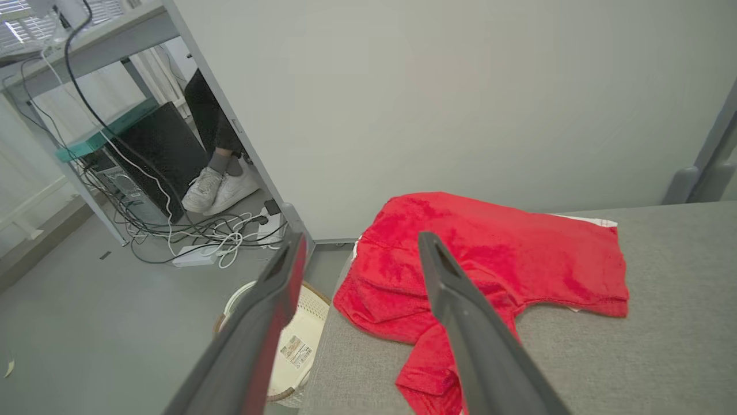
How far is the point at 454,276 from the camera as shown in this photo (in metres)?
0.08

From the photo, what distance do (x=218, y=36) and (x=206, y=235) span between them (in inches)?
37.14

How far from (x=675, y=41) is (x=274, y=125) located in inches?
29.59

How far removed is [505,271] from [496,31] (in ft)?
1.35

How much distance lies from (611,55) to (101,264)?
196.1 cm

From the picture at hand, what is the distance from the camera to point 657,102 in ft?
1.57

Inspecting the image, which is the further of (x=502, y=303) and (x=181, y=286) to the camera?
(x=181, y=286)

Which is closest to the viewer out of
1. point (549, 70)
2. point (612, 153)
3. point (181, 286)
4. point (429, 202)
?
point (429, 202)

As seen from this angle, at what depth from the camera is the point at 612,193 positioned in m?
0.61

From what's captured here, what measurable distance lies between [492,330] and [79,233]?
7.627ft

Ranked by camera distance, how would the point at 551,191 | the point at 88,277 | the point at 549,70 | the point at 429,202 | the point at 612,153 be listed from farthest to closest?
the point at 88,277, the point at 551,191, the point at 612,153, the point at 549,70, the point at 429,202

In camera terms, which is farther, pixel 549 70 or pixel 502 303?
pixel 549 70

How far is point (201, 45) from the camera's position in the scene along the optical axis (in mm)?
552

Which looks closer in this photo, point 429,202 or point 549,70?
point 429,202

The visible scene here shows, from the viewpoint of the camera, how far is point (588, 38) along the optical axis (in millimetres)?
440

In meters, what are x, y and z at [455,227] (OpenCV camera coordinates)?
(0.102, 0.008, 0.333)

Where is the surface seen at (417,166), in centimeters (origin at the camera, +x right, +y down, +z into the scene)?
(11.3, -12.9, 66.1)

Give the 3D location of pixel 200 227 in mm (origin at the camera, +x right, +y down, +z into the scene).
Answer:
(-793, 30, 1316)

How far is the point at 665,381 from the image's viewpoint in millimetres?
218

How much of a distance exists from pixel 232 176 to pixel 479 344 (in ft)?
4.82

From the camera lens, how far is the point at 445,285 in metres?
0.08

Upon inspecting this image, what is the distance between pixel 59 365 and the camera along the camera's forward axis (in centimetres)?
92.6

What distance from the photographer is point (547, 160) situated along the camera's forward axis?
59.3 centimetres
